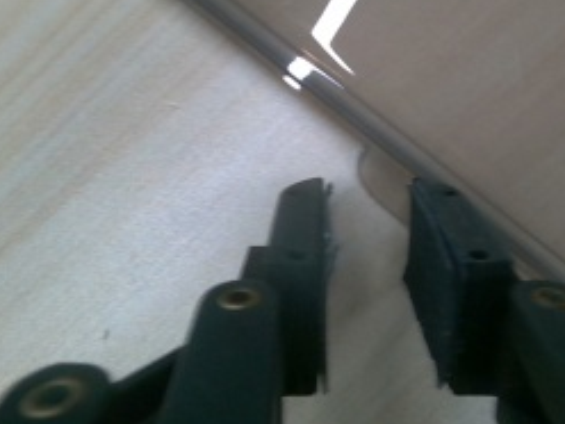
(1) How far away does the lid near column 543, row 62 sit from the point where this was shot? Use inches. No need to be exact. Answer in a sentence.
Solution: That's 4 inches.
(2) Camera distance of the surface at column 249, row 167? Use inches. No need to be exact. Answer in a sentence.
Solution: It's roughly 5 inches from the lens.
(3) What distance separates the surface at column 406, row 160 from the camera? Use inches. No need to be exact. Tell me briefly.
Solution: Maybe 5 inches.
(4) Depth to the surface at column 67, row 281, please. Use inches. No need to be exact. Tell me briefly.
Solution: 5 inches from the camera.
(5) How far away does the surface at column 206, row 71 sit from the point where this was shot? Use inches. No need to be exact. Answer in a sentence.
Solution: It's roughly 5 inches from the lens.
